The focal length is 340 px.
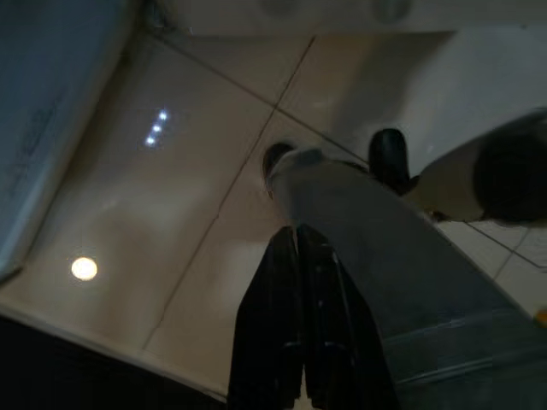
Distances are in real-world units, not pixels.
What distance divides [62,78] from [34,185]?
0.536ft

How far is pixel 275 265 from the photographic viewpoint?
8.8cm

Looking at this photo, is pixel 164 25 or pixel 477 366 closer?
pixel 477 366

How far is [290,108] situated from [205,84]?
0.152 metres

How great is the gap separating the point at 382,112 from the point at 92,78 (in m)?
0.481

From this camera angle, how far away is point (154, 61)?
22.10 inches

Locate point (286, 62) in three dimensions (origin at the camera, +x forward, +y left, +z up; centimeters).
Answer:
(58.9, -2.3, 24.8)

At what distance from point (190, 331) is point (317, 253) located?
2.164 ft

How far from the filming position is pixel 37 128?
47.2 cm

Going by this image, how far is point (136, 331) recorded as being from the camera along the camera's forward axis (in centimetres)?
66.1

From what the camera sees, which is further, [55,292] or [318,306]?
[55,292]

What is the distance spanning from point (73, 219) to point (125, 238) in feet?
0.308

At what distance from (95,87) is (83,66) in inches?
1.97

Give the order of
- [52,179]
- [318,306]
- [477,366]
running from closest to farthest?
[318,306]
[477,366]
[52,179]

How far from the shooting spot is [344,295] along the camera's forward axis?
0.077 m

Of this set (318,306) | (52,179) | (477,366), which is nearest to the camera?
(318,306)

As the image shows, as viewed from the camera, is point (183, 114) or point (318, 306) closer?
point (318, 306)

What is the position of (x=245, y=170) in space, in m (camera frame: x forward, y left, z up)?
(0.626, 0.051, 0.065)

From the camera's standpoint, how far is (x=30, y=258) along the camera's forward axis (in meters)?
0.603

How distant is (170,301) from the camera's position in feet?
2.166

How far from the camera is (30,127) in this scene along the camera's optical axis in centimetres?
46.9

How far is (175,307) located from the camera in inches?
26.12

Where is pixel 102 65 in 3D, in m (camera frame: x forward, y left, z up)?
(0.499, 0.253, 0.208)
